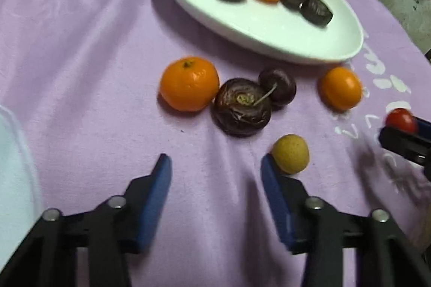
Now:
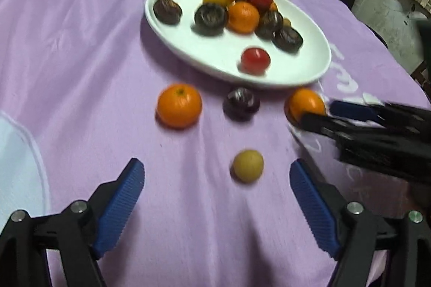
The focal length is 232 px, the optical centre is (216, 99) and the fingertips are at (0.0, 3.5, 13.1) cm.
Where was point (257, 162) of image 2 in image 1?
[302, 150]
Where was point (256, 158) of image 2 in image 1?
[301, 145]
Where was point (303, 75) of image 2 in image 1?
[337, 51]
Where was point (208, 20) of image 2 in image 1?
out of view
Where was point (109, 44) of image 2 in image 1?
[115, 7]
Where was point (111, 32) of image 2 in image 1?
out of view
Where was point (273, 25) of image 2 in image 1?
out of view
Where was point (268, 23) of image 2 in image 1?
out of view
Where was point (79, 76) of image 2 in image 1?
[78, 46]
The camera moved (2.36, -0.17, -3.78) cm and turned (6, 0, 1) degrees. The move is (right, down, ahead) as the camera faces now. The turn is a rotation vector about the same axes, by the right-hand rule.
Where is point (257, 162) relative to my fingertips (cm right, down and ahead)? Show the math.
In image 1: (302, 150)
Lens distortion: too large to triangulate
Estimated depth ≈ 17.0 cm
Right of the camera ≈ 3.1 cm
Down from the camera ≈ 4.8 cm
Offset = (right, down, depth) - fingertips = (3.1, 4.8, 17.0) - (0.0, 3.5, 13.1) = (3.1, 1.3, 3.9) cm
Between the fingers? no
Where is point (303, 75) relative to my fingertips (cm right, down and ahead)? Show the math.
In image 1: (337, 51)
Lens distortion: too large to triangulate
Estimated depth ≈ 26.6 cm
Right of the camera ≈ 10.6 cm
Down from the camera ≈ -3.0 cm
Offset = (right, down, depth) - fingertips = (10.6, -3.0, 26.6) - (0.0, 3.5, 13.1) = (10.6, -6.5, 13.5) cm
Between the fingers? no
